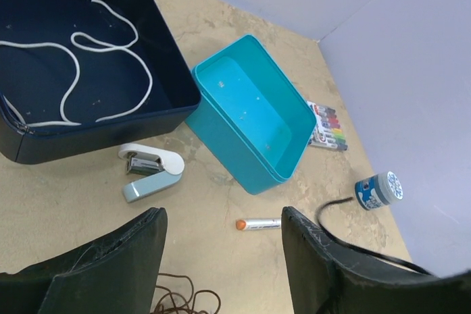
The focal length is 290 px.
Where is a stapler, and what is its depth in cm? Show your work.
Pixel: (153, 162)
Endpoints: (127, 173), (184, 166)
Size in pixels = √((184 - 127)² + (173 - 166)²) = 57 px
Real size ≈ 5.8 cm
Distance from the camera = focal length · real size / size in pixels = 290 · 5.8 / 57 = 29.5 cm
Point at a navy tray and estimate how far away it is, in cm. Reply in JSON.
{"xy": [30, 74], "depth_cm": 26.9}
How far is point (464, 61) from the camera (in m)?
0.599
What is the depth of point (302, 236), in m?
0.104
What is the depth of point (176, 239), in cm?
30.5
